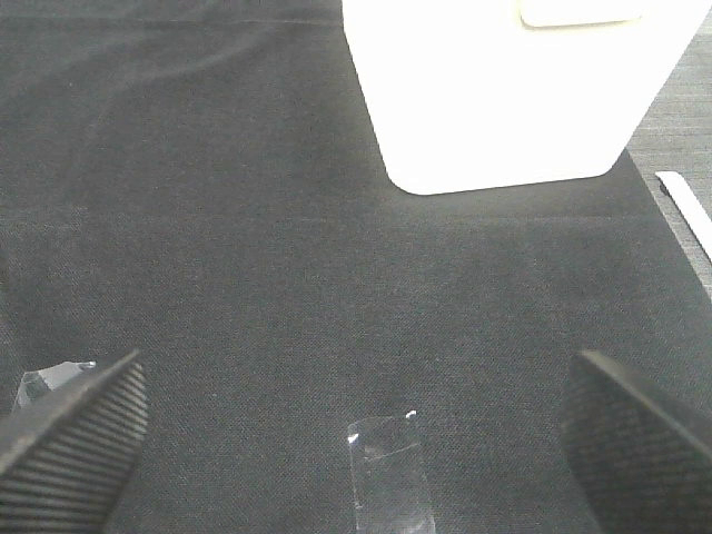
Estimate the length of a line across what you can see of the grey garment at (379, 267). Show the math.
Physical size ≈ 53.8 cm
Edge pixels: (7, 267), (690, 267)
Apparent size = 690 - 7 = 683 px
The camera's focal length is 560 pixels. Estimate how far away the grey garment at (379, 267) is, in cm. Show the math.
Distance from the camera = focal length · physical size / apparent size = 560 · 53.8 / 683 = 44.1 cm
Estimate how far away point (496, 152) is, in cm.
46.5
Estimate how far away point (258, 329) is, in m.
0.409
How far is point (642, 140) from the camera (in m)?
0.560
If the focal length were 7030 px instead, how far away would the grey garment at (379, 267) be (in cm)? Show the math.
Distance from the camera = focal length · physical size / apparent size = 7030 · 53.8 / 683 = 553.8 cm
